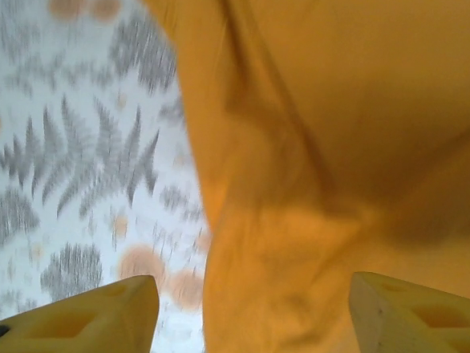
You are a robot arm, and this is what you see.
TCP to the orange cloth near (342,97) along tool axis	0.150 m.
the orange cloth offset left or right of the fingertips	Right 0.065 m.
in-hand camera vertical offset from the tool axis to the orange cloth	Up 0.024 m.
